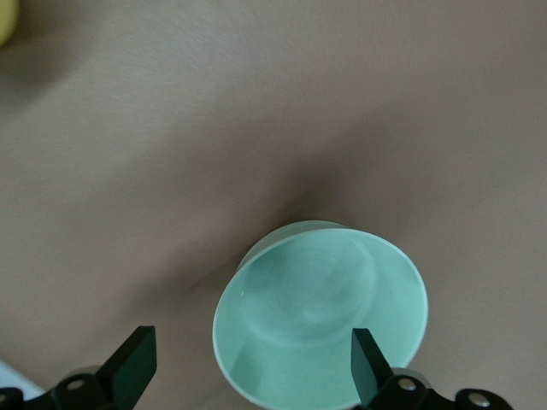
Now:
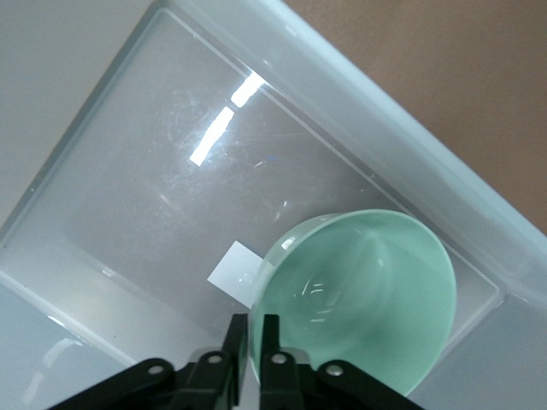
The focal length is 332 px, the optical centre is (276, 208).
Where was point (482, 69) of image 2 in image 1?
[30, 231]
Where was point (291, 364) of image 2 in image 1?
on the gripper
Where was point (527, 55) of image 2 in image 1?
[78, 229]
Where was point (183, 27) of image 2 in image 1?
out of view
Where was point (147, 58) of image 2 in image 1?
out of view
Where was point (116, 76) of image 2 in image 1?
out of view
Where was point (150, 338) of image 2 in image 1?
out of view
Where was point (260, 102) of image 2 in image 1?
out of view
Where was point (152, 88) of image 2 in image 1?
out of view
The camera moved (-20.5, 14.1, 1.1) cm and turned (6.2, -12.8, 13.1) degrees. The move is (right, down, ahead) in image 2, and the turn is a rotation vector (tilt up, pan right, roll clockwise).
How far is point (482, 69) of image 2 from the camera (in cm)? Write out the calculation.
Same point in image 1: (30, 231)
Lens distortion: small
Without the rotation = (30, 231) rotated by (-6.2, 12.8, -13.1) degrees = (140, 304)
Shift in x = 140 - 482 = -342 px
Pixels from centre = 140 - 276 = -136 px
Depth = (focal length * move right - pixels from centre * move ahead) / shift = (332 * (-20.5) - (-136) * 1.1) / (-342) = (-6806 - (-149.6)) / (-342) = -6656.4 / (-342) = 19.5 cm
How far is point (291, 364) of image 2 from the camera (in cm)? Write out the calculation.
Same point in image 1: it moves with the camera, so can't triangulate
Estimated depth ≈ 11.5 cm
